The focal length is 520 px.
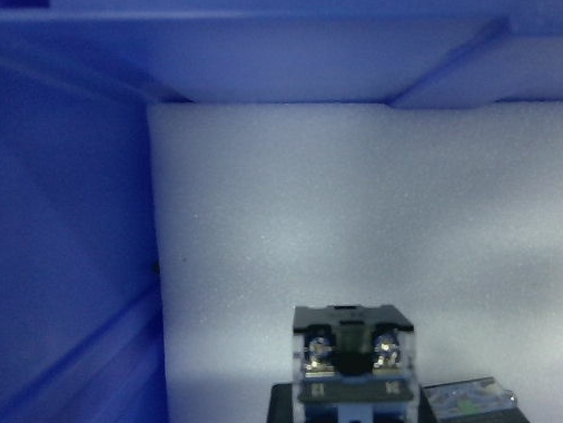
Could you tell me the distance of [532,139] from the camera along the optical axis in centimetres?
20.5

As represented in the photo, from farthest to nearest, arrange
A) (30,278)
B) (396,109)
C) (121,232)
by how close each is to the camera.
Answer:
1. (396,109)
2. (121,232)
3. (30,278)

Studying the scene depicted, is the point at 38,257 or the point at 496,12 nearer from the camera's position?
the point at 496,12

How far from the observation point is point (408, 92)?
170 millimetres

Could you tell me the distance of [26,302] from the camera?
129 millimetres

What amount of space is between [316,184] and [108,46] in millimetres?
113

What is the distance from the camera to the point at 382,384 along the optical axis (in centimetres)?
12.3

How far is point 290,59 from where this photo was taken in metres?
0.126

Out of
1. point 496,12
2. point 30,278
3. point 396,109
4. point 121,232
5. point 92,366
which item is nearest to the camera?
point 496,12

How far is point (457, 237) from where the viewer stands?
21.1 centimetres

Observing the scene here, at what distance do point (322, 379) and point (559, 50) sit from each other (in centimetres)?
9.0

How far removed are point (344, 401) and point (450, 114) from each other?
13.1 centimetres

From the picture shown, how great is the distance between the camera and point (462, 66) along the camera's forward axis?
122mm

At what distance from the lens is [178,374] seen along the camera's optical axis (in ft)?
0.725

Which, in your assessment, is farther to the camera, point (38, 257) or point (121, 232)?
point (121, 232)

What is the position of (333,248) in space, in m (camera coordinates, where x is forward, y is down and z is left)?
(0.214, 0.016, -0.022)

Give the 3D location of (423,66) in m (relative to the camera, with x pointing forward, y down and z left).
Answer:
(0.132, -0.037, -0.036)

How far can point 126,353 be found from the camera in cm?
18.7

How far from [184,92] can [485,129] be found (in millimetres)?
118

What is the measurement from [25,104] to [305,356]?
0.092 m

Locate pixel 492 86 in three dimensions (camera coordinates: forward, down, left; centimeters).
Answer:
(15.1, -3.7, -6.2)

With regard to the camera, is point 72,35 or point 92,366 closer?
point 72,35

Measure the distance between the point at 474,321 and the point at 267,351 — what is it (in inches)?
3.50
